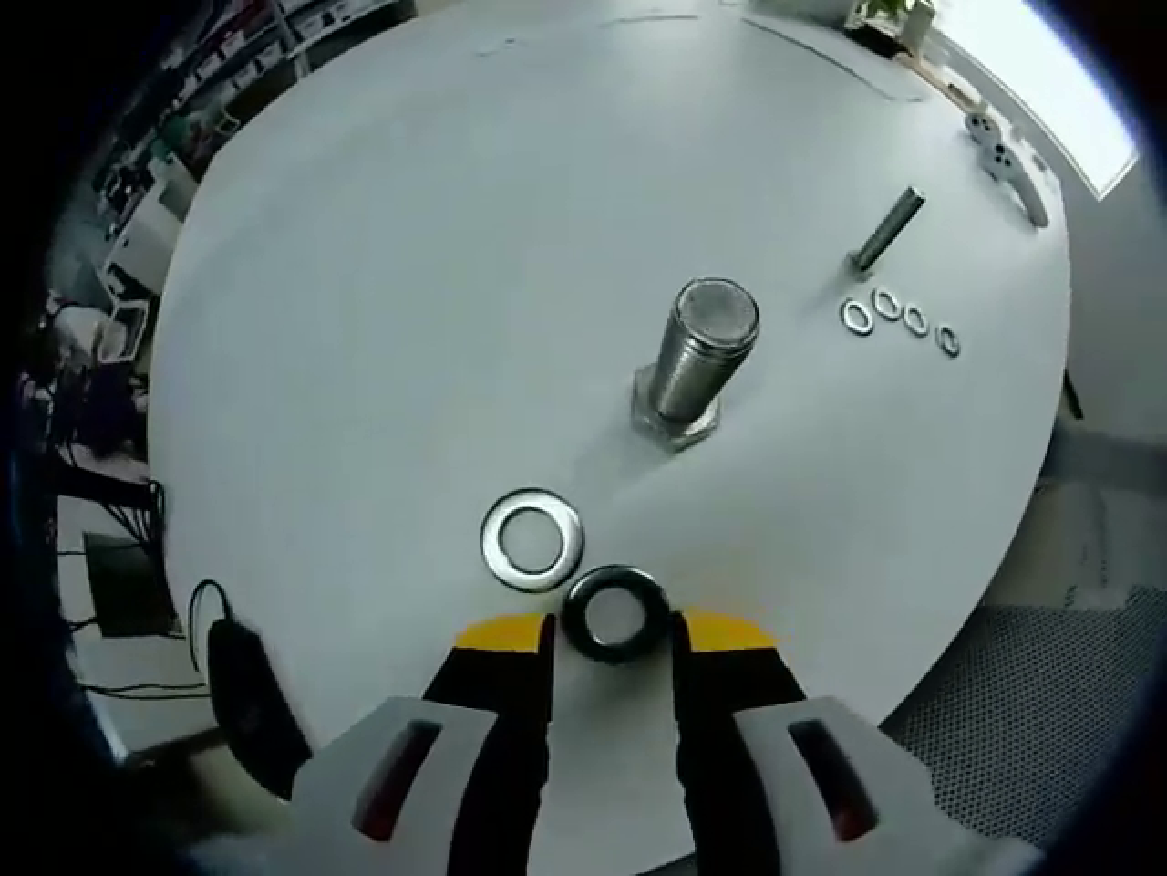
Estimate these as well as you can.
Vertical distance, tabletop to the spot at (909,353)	0 inches
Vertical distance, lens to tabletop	5 inches
